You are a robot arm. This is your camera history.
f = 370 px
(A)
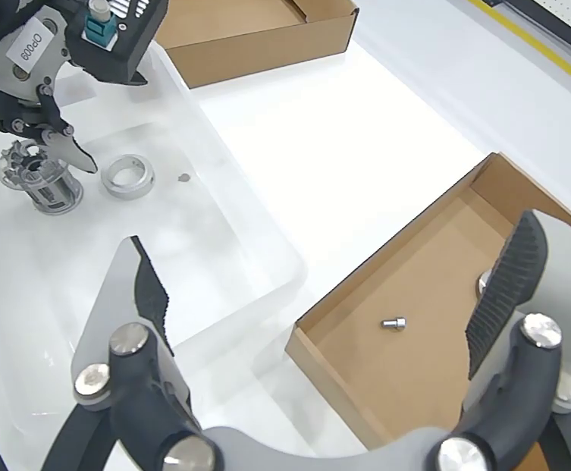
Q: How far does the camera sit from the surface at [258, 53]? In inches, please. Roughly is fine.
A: 18 inches
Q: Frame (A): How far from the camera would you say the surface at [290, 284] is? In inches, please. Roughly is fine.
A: 11 inches
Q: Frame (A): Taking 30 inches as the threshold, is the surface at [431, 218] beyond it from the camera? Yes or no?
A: No
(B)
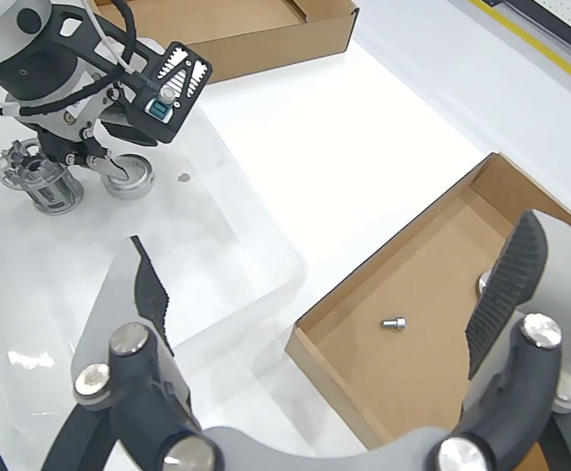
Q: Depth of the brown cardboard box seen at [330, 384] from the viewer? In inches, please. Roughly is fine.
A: 11 inches
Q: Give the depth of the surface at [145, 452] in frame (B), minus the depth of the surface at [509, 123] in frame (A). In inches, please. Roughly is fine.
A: -43 inches
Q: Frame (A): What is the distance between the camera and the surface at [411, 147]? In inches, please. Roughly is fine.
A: 18 inches
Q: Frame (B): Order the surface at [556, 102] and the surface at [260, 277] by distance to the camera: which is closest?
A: The surface at [260, 277]
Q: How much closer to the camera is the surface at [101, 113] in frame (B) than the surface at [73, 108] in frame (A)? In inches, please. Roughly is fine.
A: 4 inches
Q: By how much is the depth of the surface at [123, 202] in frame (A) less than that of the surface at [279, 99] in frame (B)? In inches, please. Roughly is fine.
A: 3 inches
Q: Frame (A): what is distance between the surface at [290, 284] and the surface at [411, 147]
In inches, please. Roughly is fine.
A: 11 inches
